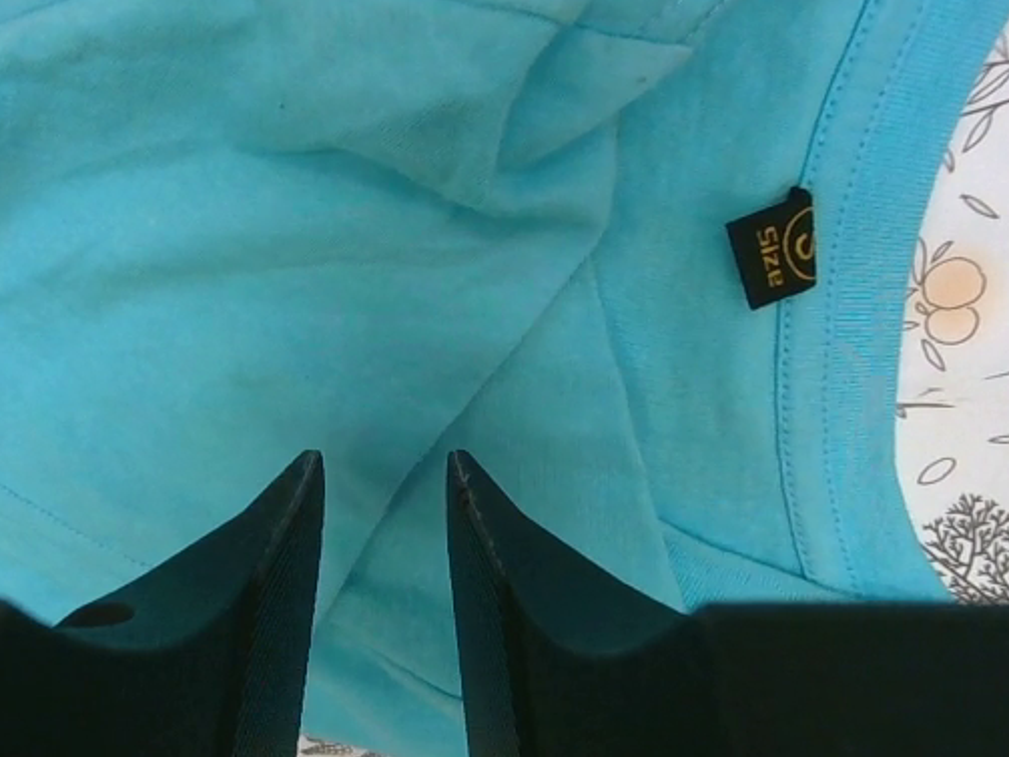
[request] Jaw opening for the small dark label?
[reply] 0.5 inches
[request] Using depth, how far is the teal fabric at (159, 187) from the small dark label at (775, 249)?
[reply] 4.5 inches
